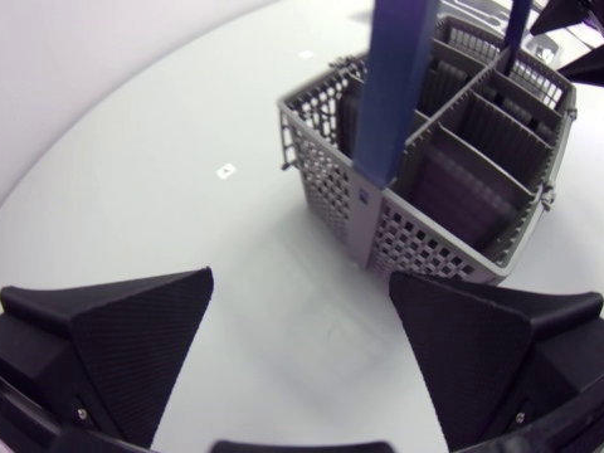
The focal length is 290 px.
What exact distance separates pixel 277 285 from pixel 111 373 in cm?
18.0

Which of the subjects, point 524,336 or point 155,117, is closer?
point 524,336

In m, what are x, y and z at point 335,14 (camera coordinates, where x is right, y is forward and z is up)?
(0.066, 0.439, 0.409)

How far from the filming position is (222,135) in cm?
31.2

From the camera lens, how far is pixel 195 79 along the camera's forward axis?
383 mm

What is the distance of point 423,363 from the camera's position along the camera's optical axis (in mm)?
84

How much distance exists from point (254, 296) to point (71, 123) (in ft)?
1.746

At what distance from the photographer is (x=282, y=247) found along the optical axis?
0.790ft

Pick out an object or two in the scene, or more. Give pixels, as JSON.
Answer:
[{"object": "basket", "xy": [464, 189]}, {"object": "handle", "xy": [395, 88]}]

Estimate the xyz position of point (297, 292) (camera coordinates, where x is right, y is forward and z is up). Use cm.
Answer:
(-0.3, 22.2, -5.2)

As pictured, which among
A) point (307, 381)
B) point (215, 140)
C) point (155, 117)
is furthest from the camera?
point (155, 117)

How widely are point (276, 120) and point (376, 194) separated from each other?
21.6cm

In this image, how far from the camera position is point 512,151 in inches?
6.32

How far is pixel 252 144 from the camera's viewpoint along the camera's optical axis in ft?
0.979

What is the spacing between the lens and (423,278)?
8.6 centimetres

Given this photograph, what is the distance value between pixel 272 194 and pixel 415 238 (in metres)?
0.160

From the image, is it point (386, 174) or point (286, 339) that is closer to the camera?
point (386, 174)

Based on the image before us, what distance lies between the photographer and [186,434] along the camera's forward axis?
17.5 centimetres
